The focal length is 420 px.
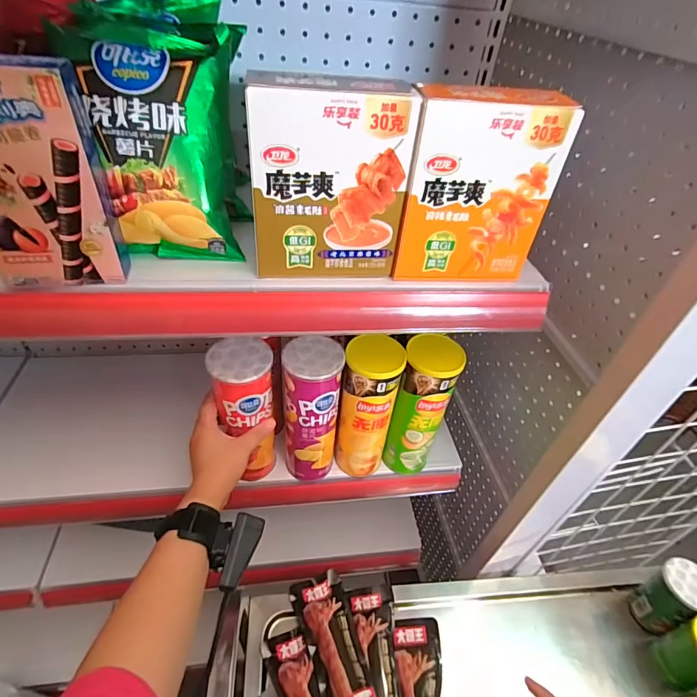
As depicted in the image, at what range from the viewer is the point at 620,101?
0.43 m

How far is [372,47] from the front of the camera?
0.49 meters

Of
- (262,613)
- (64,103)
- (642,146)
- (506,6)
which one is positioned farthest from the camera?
(262,613)

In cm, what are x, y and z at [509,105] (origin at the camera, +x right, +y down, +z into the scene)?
(11.5, -17.4, 29.9)

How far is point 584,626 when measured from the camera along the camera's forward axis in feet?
2.21

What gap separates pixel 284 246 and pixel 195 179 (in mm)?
87

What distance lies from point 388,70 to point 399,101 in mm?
276

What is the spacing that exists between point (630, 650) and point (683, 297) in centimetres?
61.9

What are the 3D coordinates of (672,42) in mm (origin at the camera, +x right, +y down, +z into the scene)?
(291, -275, 376)

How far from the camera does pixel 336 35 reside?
1.585ft

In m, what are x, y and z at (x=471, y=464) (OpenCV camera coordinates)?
(0.240, 0.227, 0.816)

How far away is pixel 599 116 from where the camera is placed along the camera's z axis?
1.492 ft

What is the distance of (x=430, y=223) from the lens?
350mm

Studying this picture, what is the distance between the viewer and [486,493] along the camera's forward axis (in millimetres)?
767

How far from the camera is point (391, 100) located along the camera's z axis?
29.2cm

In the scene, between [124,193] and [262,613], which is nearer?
[124,193]

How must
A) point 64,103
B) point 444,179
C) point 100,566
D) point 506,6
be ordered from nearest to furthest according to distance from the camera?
point 64,103 < point 444,179 < point 506,6 < point 100,566

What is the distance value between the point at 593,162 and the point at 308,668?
71.7cm

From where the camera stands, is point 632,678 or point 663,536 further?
point 663,536

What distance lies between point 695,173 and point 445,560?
956mm

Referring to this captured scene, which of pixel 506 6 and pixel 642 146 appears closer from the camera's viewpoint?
pixel 642 146

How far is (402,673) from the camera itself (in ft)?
1.82

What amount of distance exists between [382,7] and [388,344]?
0.38m
